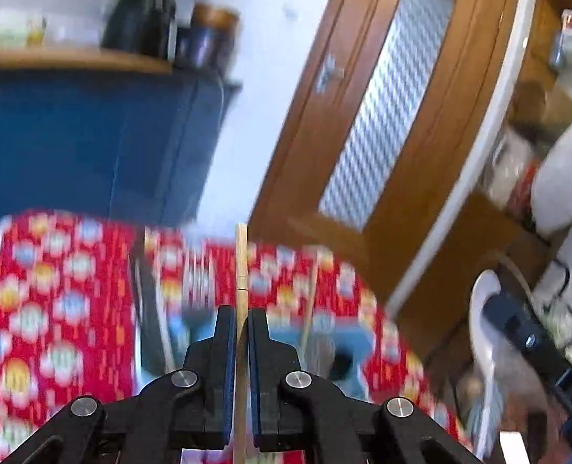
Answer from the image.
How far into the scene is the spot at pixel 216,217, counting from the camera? Roughly 173 centimetres.
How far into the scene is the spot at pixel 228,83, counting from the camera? Roughly 134 centimetres.
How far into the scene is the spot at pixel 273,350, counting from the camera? Roughly 10 centimetres.
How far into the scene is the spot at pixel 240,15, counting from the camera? Roughly 132 centimetres.
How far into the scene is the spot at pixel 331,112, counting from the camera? Roughly 142 centimetres.
